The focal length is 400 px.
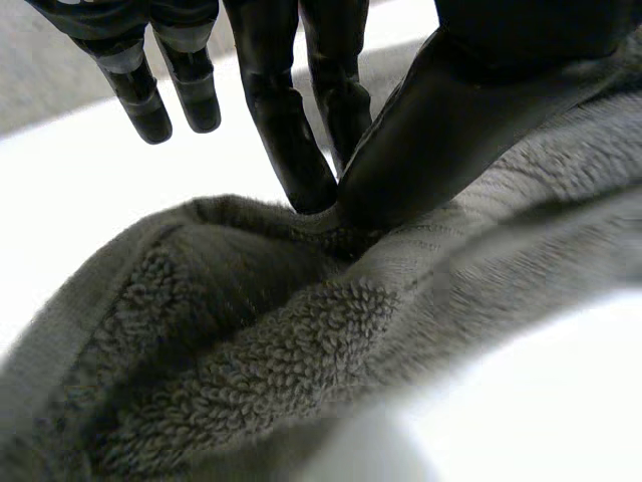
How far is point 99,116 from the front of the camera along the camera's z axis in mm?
460

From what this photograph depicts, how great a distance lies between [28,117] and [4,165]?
0.163 m

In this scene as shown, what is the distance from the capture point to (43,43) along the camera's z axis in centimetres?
47.9

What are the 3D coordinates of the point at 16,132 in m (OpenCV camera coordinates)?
(-0.393, -0.145, 0.502)

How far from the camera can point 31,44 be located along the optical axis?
1.554 ft

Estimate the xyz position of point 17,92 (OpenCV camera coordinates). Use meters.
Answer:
(-0.380, -0.189, 0.487)

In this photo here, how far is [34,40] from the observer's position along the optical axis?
0.473 m

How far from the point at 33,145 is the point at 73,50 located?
0.158 meters

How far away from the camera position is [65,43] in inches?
19.26

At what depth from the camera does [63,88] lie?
0.508 metres

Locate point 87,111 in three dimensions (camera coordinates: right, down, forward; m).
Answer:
(-0.295, -0.167, 0.491)

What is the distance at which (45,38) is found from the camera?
477mm

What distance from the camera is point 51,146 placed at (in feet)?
1.334

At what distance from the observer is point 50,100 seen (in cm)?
50.7
